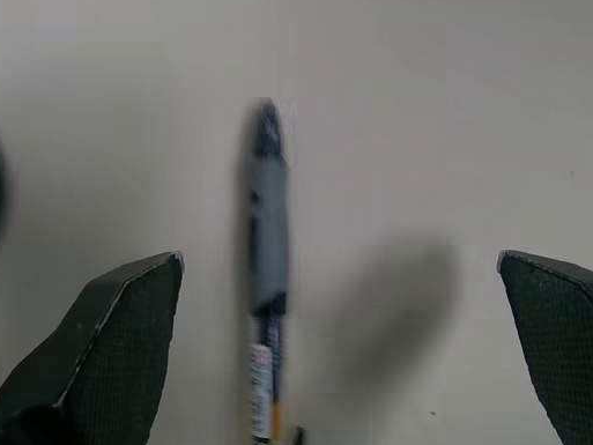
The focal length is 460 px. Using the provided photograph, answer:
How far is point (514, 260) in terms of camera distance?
0.309 feet

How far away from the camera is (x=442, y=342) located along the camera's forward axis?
0.374 ft

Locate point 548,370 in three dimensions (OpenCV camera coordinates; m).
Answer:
(0.046, 0.027, 0.082)

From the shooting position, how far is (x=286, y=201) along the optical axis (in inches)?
4.70

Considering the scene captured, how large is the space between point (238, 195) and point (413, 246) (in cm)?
4.8

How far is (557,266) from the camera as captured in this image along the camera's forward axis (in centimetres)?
8.3

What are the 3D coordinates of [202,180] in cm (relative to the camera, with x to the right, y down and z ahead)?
(-2.5, -1.1, 12.5)

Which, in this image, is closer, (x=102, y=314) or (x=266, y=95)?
(x=102, y=314)

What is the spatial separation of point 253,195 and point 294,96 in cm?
2.9

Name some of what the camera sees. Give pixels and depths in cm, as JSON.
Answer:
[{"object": "marker", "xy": [266, 295], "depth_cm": 11.6}]

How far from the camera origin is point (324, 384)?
11.8 cm

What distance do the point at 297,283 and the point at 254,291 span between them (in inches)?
0.45

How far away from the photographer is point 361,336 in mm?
117

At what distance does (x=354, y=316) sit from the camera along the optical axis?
0.118 metres

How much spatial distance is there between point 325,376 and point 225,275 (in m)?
0.037

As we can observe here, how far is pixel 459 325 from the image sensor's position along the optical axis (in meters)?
0.113

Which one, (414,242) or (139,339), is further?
(414,242)
